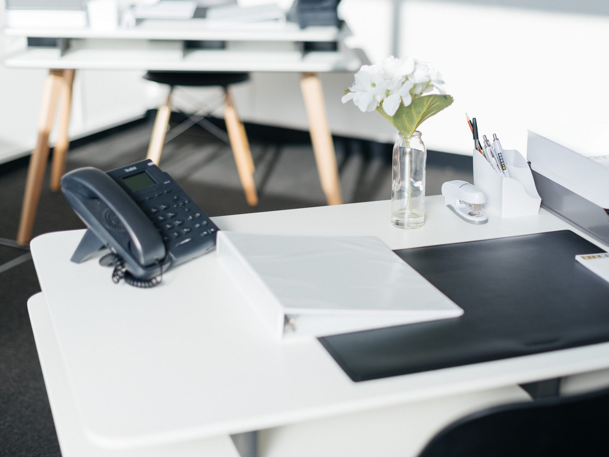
How wide does the glass bottle vase measure?
approximately 0.05 m

The desk telephone at (136, 220) less wide than 0.5 m? Yes or no?
yes

What's the actual width across the white pen holder at (506, 187)?
approximately 0.09 m

What depth would a depth sensor at the camera report for the desk telephone at (136, 220)?
approximately 1.41 m

The glass bottle vase — depth?
approximately 1.58 m

Report the longest visible dimension of the glass bottle vase.
approximately 0.14 m

